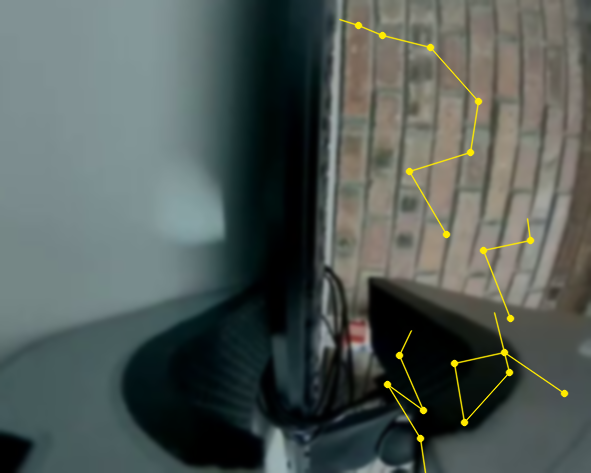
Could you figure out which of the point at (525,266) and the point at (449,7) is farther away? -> point at (525,266)
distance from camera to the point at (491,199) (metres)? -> 0.430
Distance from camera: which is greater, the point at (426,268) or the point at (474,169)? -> point at (426,268)
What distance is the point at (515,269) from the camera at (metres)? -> 0.480
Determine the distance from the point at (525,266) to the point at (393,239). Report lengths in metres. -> 0.343
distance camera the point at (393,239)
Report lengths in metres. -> 0.517
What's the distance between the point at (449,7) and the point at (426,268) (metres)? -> 0.556
